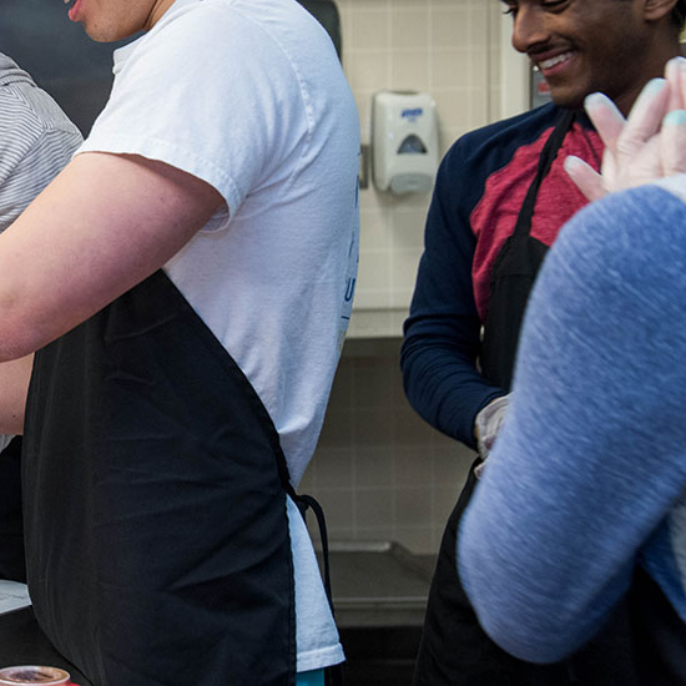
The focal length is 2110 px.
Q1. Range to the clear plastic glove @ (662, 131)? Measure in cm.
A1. 150.4 cm

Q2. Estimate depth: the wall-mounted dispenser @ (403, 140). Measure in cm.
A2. 449.1 cm

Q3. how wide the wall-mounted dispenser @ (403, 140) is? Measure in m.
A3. 0.140 m

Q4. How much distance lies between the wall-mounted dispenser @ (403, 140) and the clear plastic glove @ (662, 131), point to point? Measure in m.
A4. 3.006 m

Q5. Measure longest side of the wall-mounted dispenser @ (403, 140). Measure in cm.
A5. 22.0 cm

